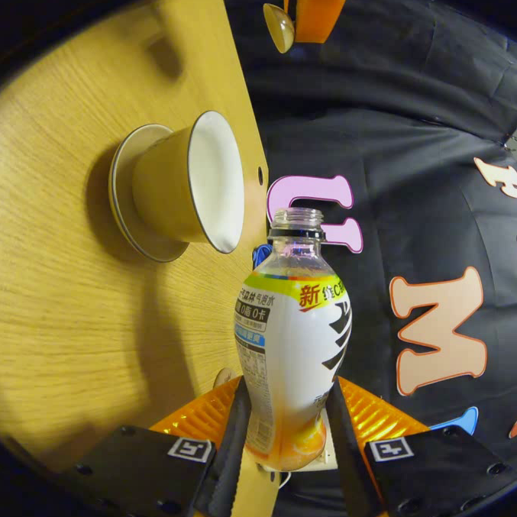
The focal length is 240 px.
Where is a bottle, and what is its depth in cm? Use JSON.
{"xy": [292, 318], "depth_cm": 8.9}
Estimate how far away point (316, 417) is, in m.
0.11
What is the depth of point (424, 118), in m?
0.73
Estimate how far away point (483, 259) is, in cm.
60.3
